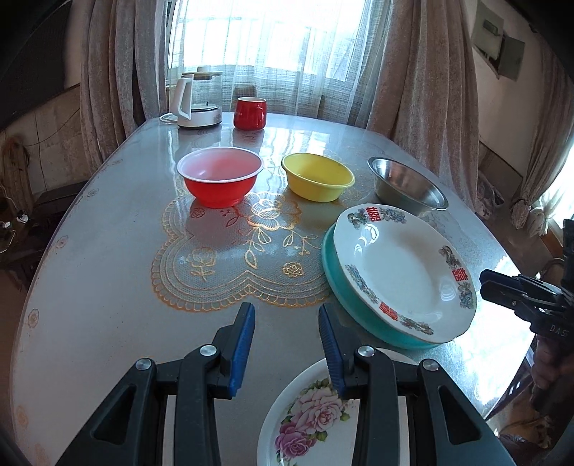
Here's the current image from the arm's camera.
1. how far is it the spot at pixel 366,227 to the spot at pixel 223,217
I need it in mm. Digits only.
176
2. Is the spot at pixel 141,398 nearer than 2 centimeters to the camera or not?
no
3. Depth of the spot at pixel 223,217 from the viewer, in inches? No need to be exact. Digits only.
10
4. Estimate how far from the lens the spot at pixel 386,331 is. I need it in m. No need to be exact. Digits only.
0.17
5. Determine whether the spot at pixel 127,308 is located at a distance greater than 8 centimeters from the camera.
yes
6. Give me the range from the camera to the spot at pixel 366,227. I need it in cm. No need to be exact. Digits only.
25
